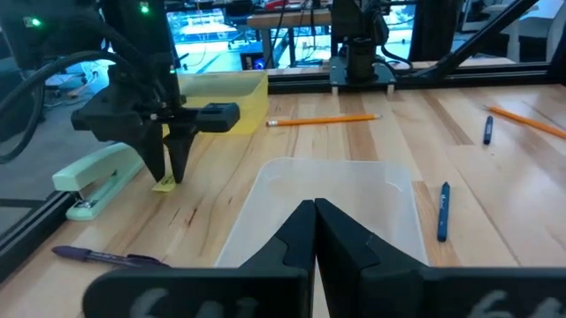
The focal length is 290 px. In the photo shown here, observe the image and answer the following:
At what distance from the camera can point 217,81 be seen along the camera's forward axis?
554 millimetres

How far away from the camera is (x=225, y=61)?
3611 millimetres

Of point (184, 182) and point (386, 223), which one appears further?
point (184, 182)

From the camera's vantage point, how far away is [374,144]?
0.401 meters

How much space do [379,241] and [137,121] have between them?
25.7 centimetres

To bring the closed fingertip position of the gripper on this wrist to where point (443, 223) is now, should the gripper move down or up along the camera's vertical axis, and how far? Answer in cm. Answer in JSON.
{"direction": "down", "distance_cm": 3.9}

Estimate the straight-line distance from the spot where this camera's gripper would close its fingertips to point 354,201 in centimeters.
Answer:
20.6

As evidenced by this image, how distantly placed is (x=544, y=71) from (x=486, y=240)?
48.4 centimetres

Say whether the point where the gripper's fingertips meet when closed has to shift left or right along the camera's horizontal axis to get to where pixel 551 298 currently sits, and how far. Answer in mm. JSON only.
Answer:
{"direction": "right", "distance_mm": 23}

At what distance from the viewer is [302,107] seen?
0.531 metres

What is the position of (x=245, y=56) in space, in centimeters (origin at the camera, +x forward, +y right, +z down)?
(251.5, -35.7, -93.2)

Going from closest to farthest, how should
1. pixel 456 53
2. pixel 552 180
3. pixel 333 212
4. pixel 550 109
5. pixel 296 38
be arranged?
pixel 333 212
pixel 552 180
pixel 550 109
pixel 456 53
pixel 296 38

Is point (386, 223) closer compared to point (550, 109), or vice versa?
point (386, 223)

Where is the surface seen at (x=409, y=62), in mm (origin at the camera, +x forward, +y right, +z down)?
(618, 267, -216)

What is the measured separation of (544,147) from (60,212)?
1.920ft

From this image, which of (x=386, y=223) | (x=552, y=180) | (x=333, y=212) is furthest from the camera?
(x=552, y=180)

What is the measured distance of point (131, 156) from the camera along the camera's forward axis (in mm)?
378

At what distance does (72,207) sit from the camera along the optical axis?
0.319 meters

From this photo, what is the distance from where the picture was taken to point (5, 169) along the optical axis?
2072mm

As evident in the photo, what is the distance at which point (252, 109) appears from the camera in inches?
17.45

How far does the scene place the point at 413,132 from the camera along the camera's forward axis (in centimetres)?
42.4

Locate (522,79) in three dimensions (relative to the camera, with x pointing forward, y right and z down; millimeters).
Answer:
(538, 449, -156)

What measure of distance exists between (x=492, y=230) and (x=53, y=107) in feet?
12.890

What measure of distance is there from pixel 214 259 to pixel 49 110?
12.216 ft

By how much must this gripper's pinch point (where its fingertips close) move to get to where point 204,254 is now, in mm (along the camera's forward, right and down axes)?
(153, -85, 67)

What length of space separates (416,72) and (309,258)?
1.966 feet
